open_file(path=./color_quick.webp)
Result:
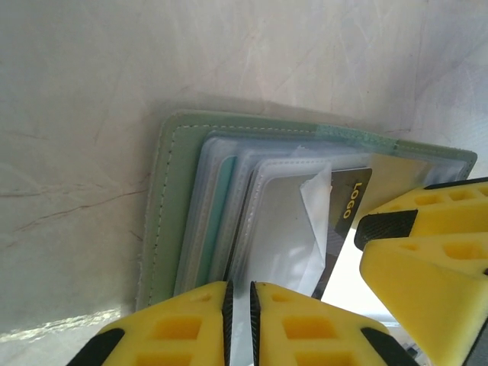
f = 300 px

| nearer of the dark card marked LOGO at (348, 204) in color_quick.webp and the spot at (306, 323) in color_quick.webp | The spot at (306, 323) in color_quick.webp. |
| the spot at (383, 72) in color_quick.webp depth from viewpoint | 0.117 m. |
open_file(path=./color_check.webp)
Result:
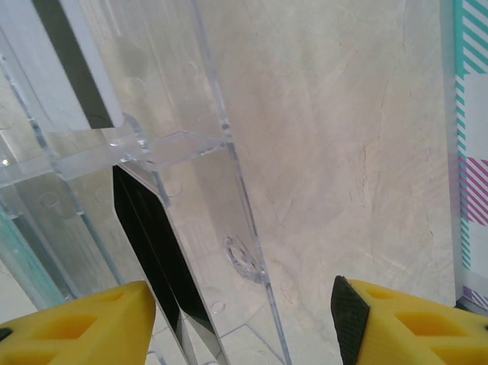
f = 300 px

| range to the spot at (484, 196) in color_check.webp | 0.310 m. |
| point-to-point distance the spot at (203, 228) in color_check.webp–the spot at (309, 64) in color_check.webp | 0.128 m. |
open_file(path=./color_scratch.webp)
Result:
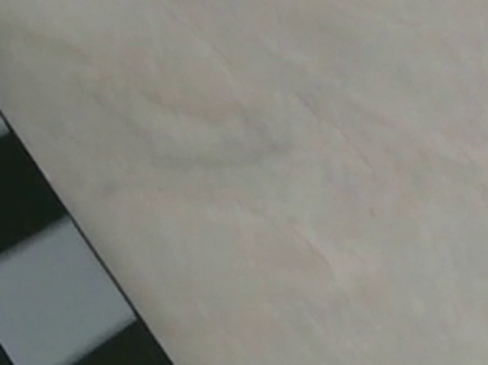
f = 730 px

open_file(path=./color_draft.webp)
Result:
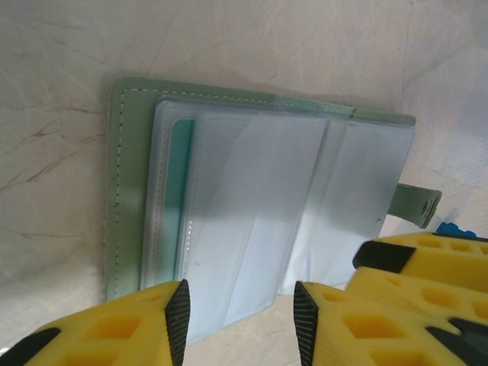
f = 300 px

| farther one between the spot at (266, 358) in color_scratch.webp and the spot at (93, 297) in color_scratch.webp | The spot at (266, 358) in color_scratch.webp. |
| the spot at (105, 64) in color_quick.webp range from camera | 0.062 m. |
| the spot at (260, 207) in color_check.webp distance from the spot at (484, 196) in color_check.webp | 0.260 m. |
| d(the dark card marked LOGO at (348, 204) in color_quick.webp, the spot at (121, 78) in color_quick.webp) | 0.087 m. |
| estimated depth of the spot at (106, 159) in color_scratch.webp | 0.308 m. |
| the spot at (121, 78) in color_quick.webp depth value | 0.065 m. |
